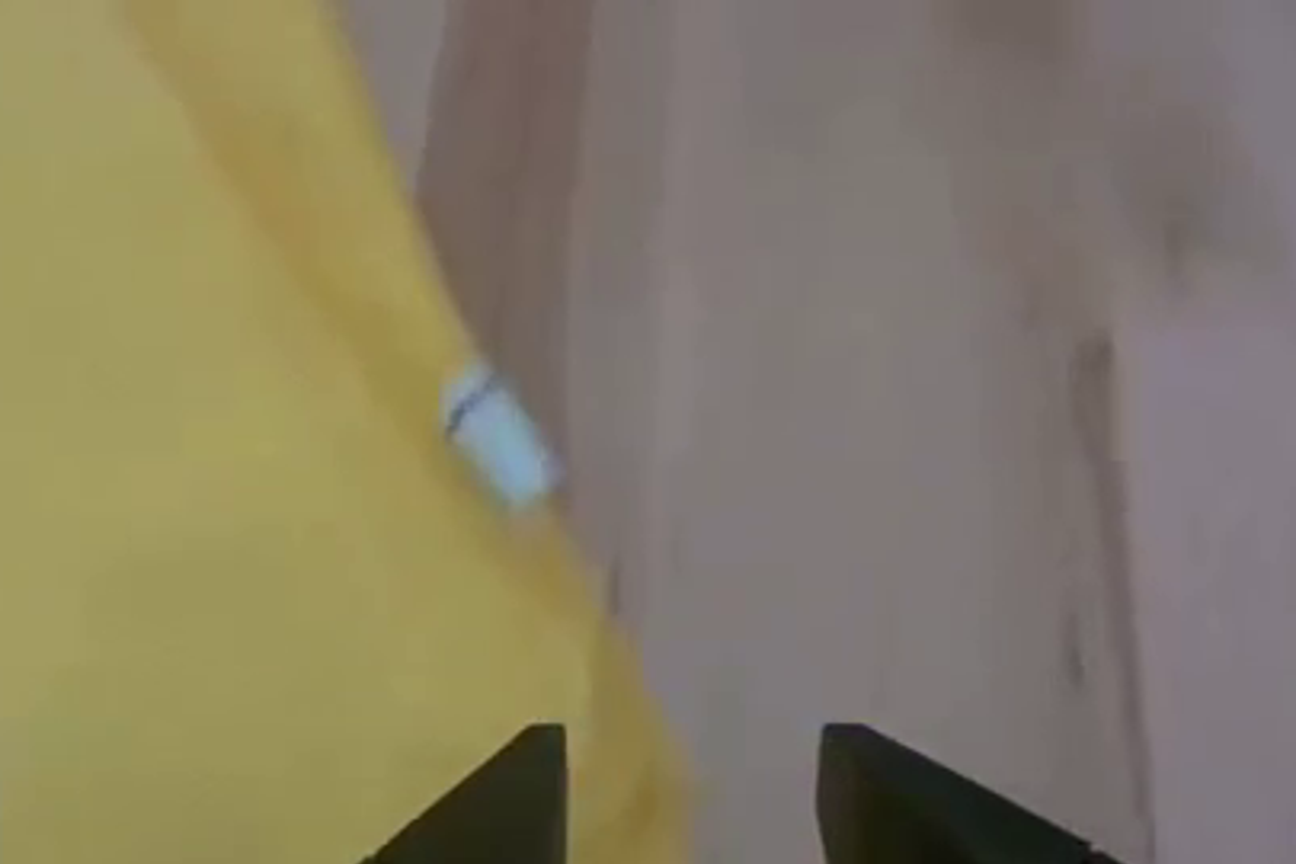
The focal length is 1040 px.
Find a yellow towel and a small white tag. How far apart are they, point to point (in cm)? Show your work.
Yellow towel: pixel (68, 609), depth: about 14.8 cm
Small white tag: pixel (488, 427), depth: about 16.6 cm
Gap in the image plane: about 6.5 cm
Depth gap = 16.6 - 14.8 = 1.8 cm
Straight-line distance = sqrt(gap in the image plane^2 + depth gap^2) = sqrt(6.5^2 + 1.8^2) = 6.7 cm
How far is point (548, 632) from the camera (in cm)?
16.0
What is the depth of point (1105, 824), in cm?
16.9
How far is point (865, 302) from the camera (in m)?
0.189
